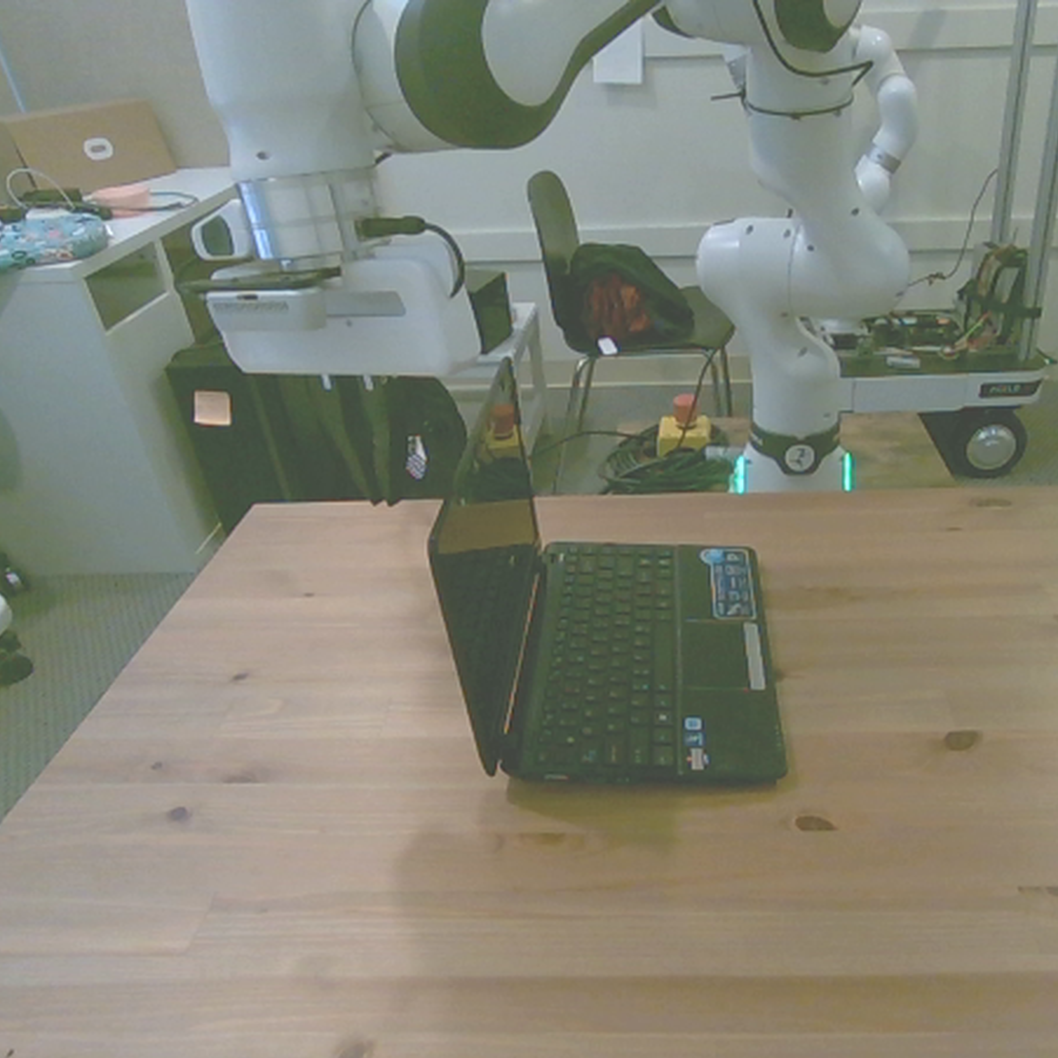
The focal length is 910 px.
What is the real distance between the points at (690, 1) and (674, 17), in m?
0.033
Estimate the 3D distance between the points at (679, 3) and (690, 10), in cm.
1.4
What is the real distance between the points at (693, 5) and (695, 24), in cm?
2.1
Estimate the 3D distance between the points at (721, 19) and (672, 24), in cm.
6.9
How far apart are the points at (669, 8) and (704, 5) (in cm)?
4.6
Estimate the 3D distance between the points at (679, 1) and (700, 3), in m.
0.026
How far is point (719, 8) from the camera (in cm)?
81.0
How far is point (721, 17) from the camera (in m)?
0.817
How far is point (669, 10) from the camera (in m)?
0.847
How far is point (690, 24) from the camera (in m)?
0.850
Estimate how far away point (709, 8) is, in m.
0.814
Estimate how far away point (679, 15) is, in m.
0.846
